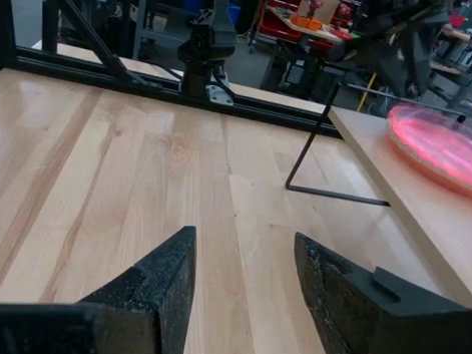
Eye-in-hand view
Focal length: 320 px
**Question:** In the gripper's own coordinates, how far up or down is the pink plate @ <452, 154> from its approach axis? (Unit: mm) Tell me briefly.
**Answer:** Go 46 millimeters down.

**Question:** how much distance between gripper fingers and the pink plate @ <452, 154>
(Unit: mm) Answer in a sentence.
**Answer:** The straight-line distance between the gripper tips and the pink plate @ <452, 154> is 380 millimeters.

